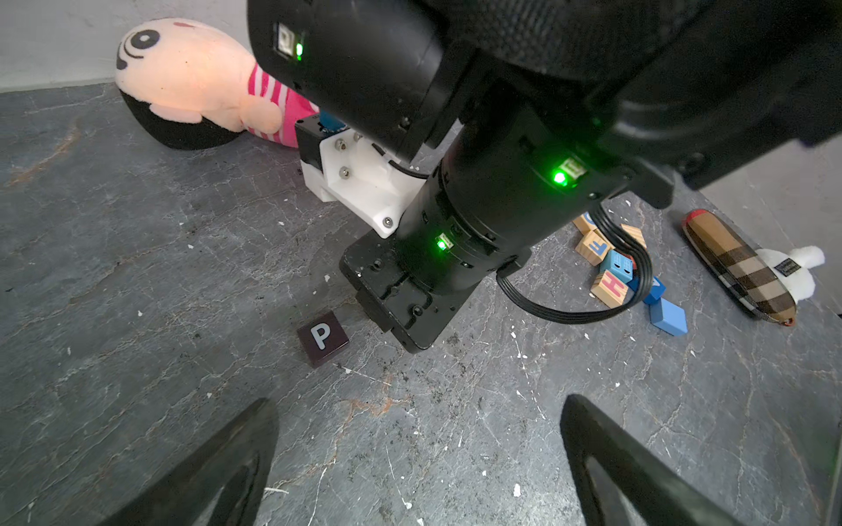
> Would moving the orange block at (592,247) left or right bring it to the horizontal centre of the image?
left
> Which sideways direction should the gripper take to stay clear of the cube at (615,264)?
left
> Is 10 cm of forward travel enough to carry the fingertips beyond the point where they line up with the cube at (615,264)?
no
